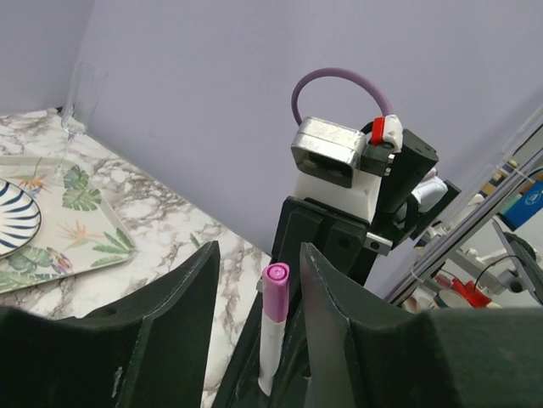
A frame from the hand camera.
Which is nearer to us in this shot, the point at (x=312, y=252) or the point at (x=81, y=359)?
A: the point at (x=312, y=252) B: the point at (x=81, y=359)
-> B: the point at (x=81, y=359)
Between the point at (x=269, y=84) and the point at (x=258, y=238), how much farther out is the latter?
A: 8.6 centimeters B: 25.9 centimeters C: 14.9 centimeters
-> C: 14.9 centimeters
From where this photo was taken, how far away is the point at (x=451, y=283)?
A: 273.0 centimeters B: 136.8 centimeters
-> B: 136.8 centimeters
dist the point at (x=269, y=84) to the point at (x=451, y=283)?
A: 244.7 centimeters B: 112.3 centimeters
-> B: 112.3 centimeters
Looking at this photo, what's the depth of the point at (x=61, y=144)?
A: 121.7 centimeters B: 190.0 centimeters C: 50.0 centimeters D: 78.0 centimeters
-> D: 78.0 centimeters
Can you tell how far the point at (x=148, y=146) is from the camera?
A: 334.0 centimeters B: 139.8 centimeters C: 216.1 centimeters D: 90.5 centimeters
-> D: 90.5 centimeters
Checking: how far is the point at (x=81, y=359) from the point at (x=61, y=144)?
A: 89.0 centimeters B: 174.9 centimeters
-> A: 89.0 centimeters
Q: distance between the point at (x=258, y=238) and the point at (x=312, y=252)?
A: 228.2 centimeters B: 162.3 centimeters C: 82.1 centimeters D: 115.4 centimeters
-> C: 82.1 centimeters
